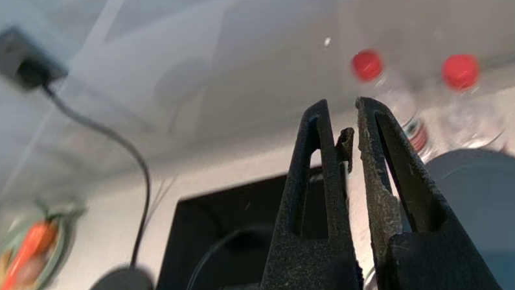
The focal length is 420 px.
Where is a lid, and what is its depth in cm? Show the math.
Pixel: (459, 71)
Edge pixels: (442, 72), (479, 72)
Apparent span = 479 - 442 = 37 px
True span ~ 3.2 cm
Distance from the camera = focal length * true span / apparent span = 420 * 3.2 / 37 = 36.3 cm
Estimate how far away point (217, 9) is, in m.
0.512
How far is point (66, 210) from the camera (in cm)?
80.5
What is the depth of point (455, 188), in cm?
22.8
